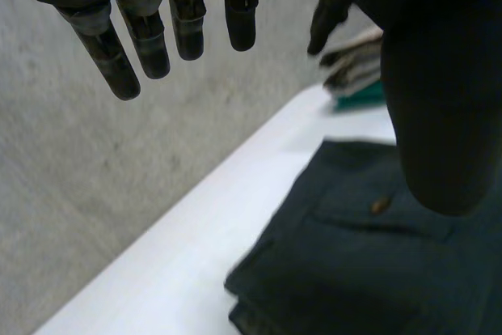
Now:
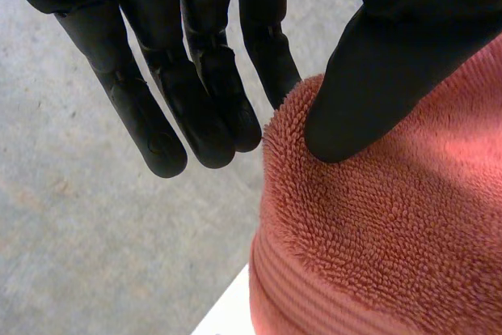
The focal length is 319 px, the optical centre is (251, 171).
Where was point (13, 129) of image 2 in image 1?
out of view
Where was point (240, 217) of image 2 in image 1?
[57, 249]
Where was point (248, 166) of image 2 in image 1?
[81, 182]
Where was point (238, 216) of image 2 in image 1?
[53, 248]
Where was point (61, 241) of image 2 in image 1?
out of view
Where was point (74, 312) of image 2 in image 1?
out of view
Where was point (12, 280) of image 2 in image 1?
out of view
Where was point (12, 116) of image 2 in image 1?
out of view
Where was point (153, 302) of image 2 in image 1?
out of view
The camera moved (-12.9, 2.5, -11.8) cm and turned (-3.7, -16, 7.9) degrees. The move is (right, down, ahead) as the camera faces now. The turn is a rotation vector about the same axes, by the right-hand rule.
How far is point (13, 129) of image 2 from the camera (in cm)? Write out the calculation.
Match in image 1: out of view, so can't triangulate
Depth by eye ≈ 58.3 cm
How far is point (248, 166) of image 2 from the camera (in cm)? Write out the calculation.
Match in image 1: (81, 182)
Lens distortion: small
Without the rotation = (81, 182) rotated by (3.7, 16, -7.9) degrees = (184, 176)
Parallax in x = 184 − 248 = -64 px
Pixels from centre = 184 − 251 = -67 px
Depth = (focal length × move right − pixels from centre × move ahead) / parallax = (319 × (-12.9) − (-67) × (-11.8)) / (-64) = (-4115.1 − 790.6) / (-64) = -4905.7 / (-64) = 76.7 cm
